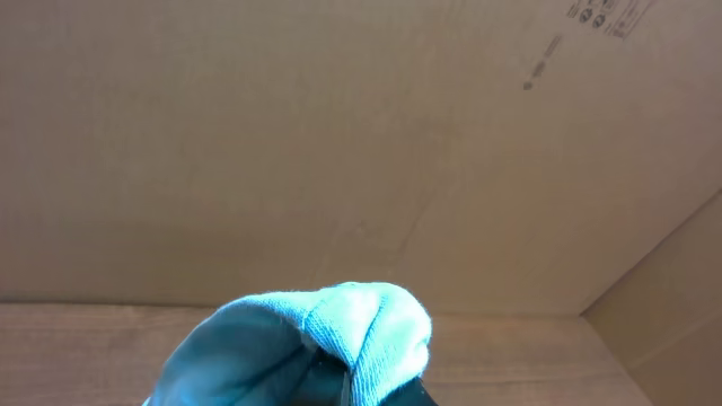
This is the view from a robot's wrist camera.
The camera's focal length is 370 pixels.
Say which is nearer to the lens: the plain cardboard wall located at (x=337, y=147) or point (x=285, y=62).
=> point (x=285, y=62)
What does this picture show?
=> A light blue piece of fabric is at the bottom of the view, in front of brown cardboard walls and a wood-look surface.
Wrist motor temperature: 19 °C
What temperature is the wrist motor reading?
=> The wrist motor temperature reads 19 °C.
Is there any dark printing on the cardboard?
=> Yes, near the top right.
